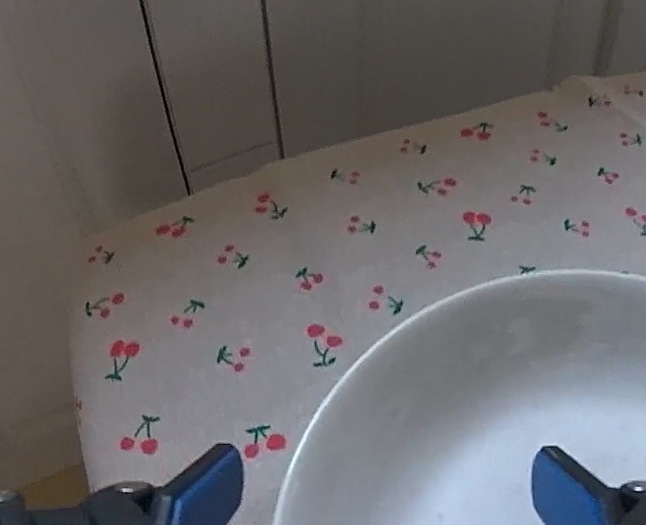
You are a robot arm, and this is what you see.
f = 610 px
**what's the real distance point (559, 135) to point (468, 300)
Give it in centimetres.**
It's about 15.2 cm.

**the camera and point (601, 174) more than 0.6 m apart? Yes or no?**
no

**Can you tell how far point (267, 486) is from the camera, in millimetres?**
That's 176 mm.

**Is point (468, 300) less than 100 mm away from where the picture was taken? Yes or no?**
no

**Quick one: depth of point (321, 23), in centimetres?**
Estimated at 45.6 cm.

